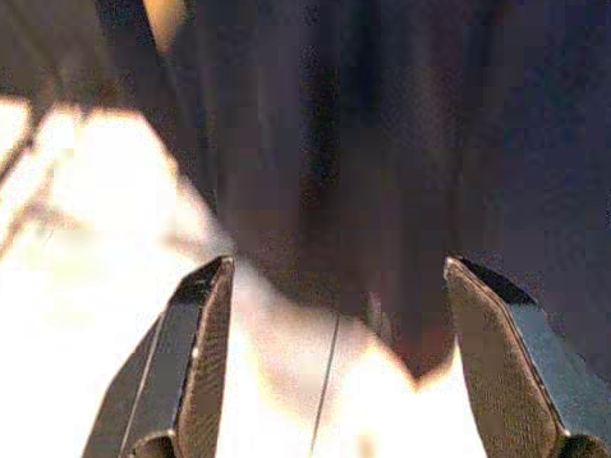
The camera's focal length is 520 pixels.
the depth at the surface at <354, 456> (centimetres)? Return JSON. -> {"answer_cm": 77.2}
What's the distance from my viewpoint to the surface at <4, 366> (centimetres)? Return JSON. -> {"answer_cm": 86.8}
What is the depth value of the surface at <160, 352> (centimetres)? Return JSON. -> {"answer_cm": 8.0}
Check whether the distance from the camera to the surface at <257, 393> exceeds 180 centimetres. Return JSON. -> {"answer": false}
